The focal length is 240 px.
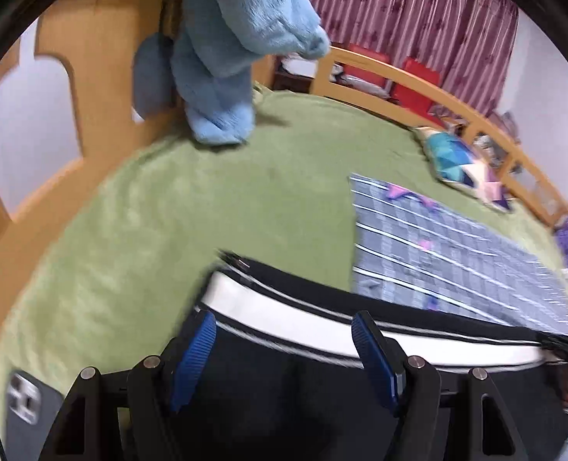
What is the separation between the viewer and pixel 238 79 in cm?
40.0

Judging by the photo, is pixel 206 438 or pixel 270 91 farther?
pixel 270 91

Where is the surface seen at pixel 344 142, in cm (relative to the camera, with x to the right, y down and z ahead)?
(15.0, -22.0, 55.4)

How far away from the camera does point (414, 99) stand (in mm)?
1561

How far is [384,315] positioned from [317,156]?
1.099ft

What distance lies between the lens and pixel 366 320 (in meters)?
0.10

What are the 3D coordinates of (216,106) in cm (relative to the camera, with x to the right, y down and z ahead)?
(-12.1, -22.5, 37.8)

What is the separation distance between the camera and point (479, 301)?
0.24 meters

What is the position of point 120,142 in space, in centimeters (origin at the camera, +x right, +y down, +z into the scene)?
(-25.1, -14.3, 28.8)

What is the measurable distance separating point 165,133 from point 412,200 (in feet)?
1.56

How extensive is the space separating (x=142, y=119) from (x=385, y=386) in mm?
456

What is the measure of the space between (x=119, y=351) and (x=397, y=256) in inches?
12.18

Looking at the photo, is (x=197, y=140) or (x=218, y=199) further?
(x=197, y=140)

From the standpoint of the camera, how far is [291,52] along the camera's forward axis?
362 mm

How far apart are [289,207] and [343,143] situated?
1.075ft

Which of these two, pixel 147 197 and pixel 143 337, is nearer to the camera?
pixel 143 337

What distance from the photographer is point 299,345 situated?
0.16 metres

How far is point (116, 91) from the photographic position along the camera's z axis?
23.7cm

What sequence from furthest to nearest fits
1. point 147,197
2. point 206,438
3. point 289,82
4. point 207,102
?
point 289,82 > point 207,102 > point 147,197 > point 206,438

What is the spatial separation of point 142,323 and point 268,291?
112 mm

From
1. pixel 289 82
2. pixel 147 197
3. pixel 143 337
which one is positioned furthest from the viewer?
pixel 289 82

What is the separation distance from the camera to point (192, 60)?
0.33 m

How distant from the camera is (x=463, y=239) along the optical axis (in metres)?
0.36
